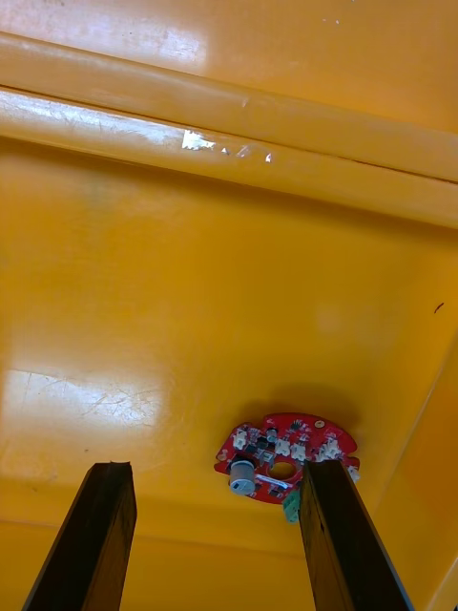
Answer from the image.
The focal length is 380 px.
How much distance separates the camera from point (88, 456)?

approximately 25.5 cm

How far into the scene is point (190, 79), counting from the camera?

approximately 12.2 cm

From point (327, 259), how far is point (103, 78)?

approximately 14.1 cm

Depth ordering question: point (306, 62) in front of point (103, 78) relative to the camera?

no

